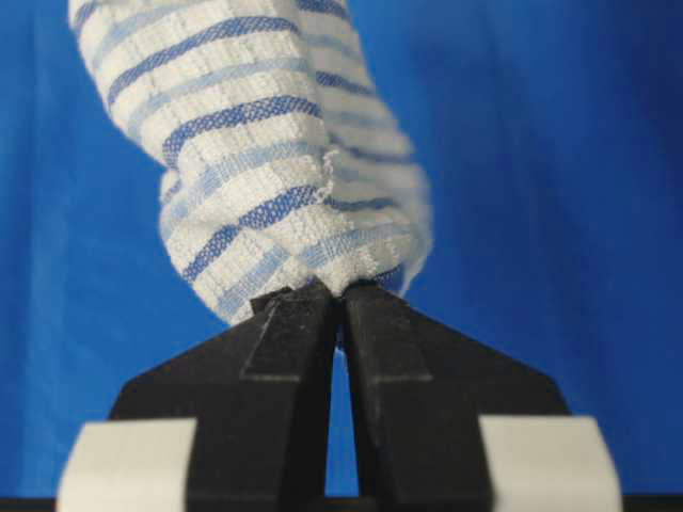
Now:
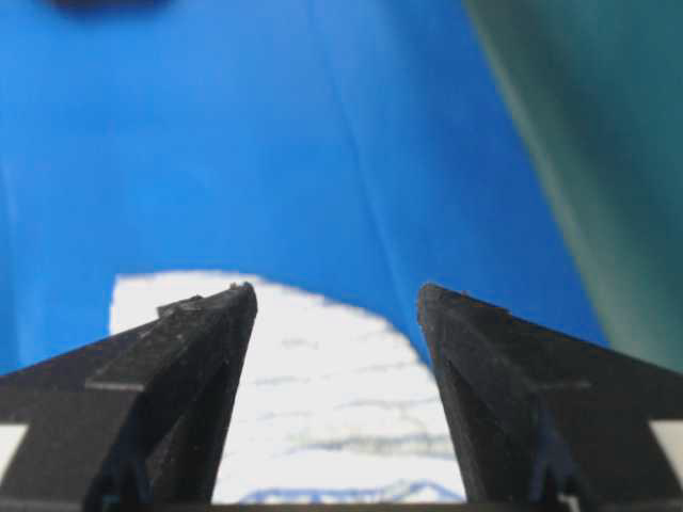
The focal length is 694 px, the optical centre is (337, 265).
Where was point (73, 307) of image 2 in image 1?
[104, 234]
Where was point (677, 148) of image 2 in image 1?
out of view
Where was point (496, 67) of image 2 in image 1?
out of view
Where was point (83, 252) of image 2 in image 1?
[126, 164]
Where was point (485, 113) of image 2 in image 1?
[663, 47]
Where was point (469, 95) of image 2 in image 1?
[643, 22]
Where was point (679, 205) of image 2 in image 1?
out of view
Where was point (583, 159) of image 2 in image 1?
out of view
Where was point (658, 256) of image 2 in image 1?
out of view
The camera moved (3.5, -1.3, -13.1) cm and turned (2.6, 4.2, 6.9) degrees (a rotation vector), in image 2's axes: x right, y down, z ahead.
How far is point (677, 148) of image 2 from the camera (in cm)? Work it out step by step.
Same point in image 1: out of view, so can't triangulate
Depth by eye ≈ 46.8 cm
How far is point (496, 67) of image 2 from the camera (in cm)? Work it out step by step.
Same point in image 1: out of view, so can't triangulate
Depth by eye ≈ 64.4 cm
